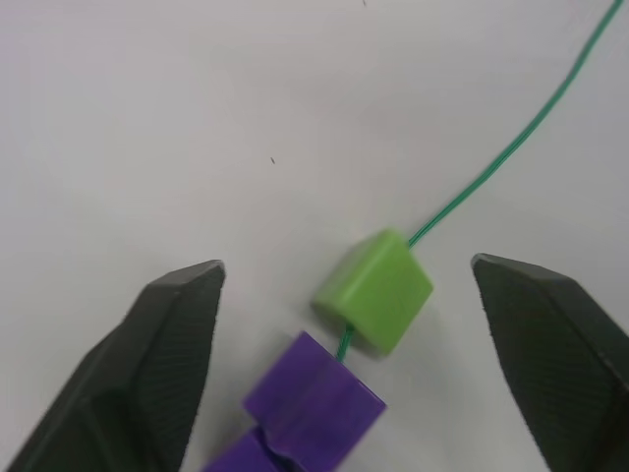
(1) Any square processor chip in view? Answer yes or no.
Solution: no
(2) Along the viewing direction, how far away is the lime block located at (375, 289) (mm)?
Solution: 118
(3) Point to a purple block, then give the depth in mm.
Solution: (314, 399), 103 millimeters
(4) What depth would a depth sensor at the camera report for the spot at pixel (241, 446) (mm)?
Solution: 104
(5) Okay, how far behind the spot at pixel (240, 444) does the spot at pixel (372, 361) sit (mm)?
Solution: 23
